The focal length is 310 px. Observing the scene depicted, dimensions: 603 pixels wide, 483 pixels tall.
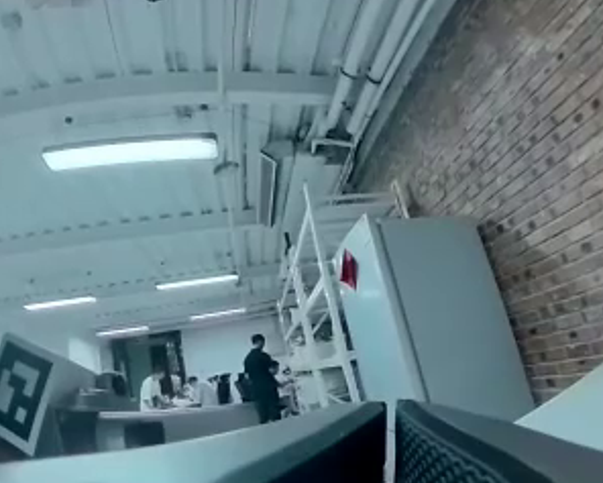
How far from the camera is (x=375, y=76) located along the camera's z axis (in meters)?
1.710

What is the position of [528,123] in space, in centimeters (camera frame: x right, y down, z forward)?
(86.7, -49.2, 95.7)

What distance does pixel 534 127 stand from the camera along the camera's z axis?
933 millimetres

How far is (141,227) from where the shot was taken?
3.578 metres

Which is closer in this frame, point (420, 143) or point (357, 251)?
point (357, 251)

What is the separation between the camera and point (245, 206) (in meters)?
3.762

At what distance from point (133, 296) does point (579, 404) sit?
4.847 m

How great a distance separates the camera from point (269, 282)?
4433 mm

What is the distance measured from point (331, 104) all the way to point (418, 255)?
1282 millimetres

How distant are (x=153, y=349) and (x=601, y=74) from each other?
5.438 metres

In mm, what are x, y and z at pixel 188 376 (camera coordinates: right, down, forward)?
(-1721, 1924, 4372)

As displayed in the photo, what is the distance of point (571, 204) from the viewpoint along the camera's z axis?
814 mm

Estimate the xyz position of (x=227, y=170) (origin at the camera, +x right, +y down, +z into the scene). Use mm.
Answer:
(-559, -524, 2326)

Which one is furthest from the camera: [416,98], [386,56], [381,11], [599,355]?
[416,98]

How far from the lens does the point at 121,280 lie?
4.421 metres

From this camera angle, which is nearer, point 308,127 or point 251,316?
point 308,127

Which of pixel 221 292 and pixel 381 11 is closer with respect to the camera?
pixel 381 11

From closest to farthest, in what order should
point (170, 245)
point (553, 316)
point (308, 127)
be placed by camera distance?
point (553, 316)
point (308, 127)
point (170, 245)

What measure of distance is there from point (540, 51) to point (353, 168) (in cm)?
197.7

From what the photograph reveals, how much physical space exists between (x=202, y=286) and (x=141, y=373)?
166.6 cm

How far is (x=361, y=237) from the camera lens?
3.944 feet

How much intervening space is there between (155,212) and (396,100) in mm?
2830

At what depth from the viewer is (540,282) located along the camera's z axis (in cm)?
97.2
